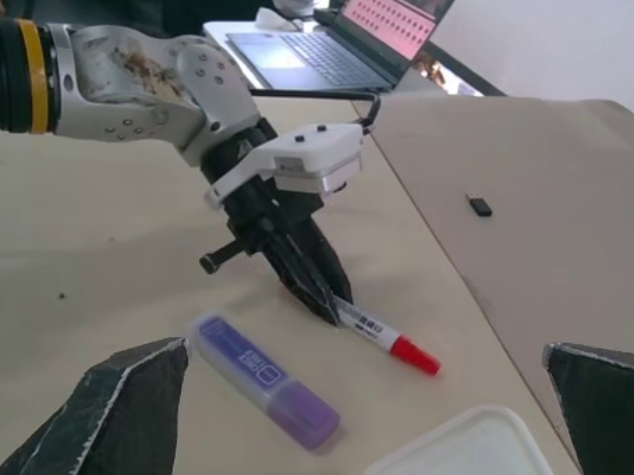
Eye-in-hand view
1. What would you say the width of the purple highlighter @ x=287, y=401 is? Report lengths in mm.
Looks like 25 millimetres.
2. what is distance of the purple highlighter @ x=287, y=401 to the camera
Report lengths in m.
It's roughly 0.308 metres from the lens.
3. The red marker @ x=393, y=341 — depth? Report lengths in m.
Maybe 0.359 metres.
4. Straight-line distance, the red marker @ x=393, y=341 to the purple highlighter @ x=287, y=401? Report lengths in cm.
Around 8.7 centimetres.
